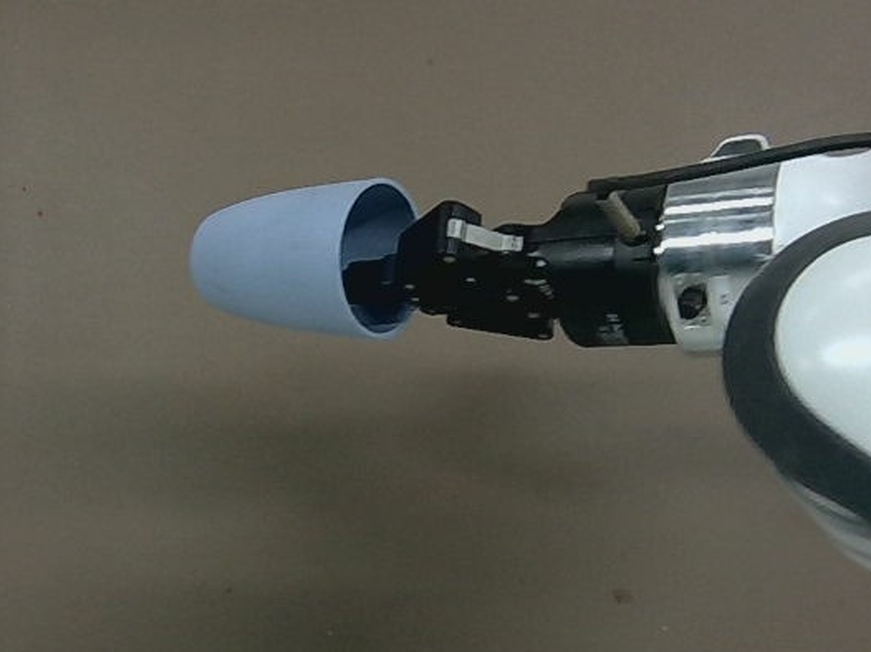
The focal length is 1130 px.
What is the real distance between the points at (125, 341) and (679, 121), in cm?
45.7
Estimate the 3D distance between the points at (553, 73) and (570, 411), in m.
0.262
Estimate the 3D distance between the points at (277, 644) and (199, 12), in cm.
48.7
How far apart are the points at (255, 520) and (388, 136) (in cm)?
30.9
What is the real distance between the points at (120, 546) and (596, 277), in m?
0.490
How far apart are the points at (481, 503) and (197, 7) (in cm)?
44.1
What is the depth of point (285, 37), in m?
0.876
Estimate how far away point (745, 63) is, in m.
0.876
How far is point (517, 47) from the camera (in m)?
0.875
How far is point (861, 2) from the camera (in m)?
0.881
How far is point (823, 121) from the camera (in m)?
0.873
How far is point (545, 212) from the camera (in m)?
0.859
